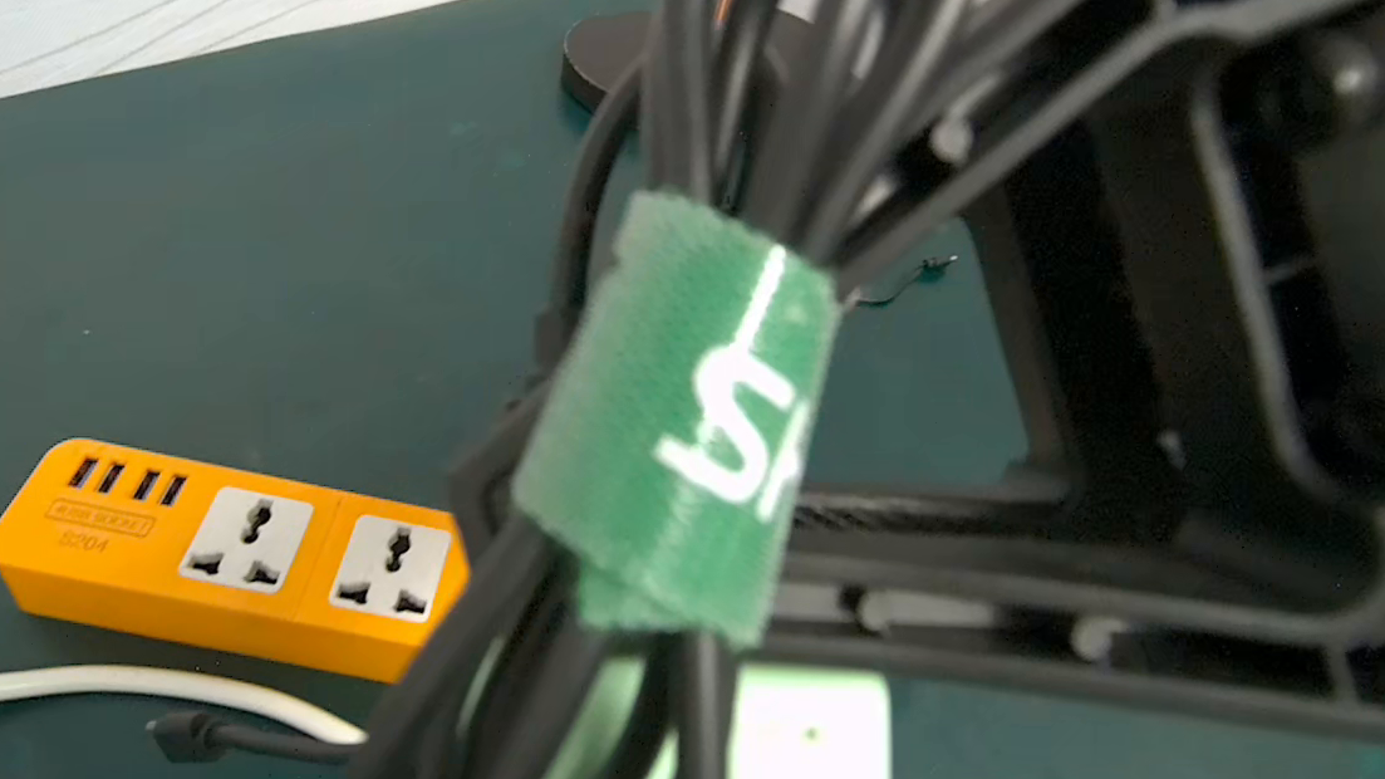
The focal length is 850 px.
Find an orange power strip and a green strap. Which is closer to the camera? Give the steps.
Orange power strip: at (227, 553), depth ≈ 27.3 cm
Green strap: at (671, 408), depth ≈ 6.4 cm
Comparison: 6.4 < 27.3
Closer: green strap
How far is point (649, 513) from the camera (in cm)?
6.2
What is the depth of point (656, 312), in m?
0.065
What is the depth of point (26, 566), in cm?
26.3
